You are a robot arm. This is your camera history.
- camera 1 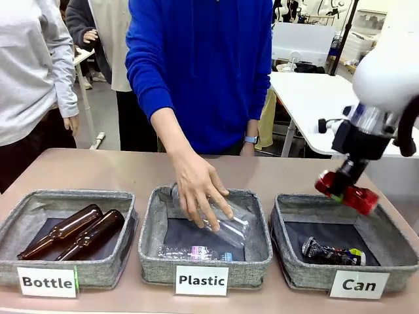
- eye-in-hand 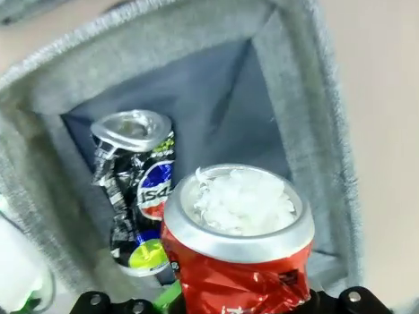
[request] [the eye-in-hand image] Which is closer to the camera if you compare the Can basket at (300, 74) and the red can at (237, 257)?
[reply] The nearer one is the red can.
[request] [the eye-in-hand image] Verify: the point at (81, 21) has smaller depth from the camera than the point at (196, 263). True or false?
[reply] false
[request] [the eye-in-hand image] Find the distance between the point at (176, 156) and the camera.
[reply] Estimated at 263 millimeters.
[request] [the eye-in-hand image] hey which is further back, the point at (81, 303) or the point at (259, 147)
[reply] I'd go with the point at (259, 147).
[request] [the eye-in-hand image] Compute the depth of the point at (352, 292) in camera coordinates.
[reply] Looks like 102 millimeters.
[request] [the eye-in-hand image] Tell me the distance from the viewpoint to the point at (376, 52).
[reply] Around 237 millimeters.
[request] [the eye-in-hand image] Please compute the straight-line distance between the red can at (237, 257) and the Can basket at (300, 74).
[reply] The distance is about 177 millimeters.
